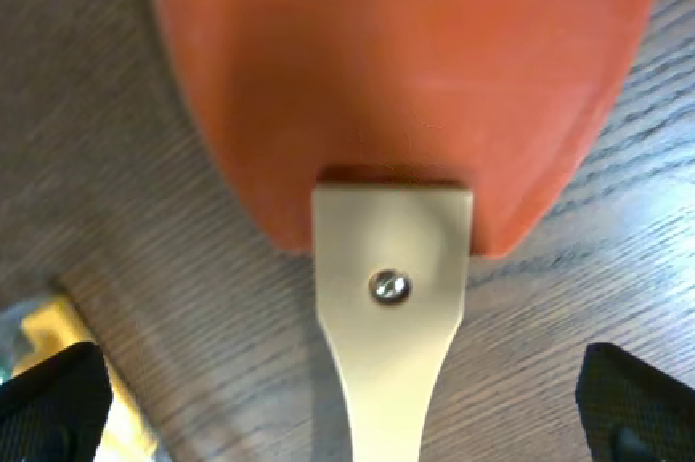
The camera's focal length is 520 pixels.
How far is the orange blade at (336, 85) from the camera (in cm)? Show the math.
True size: about 9.0 cm
Endpoints: (182, 88), (622, 80)
Size in pixels = sqrt((622 - 182)^2 + (88 - 80)^2) = 440 px
Distance = focal length * true size / size in pixels = 520 * 9.0 / 440 = 10.6 cm
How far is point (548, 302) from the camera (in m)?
0.13
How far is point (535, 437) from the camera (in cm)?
14.7
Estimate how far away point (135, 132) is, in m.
0.13
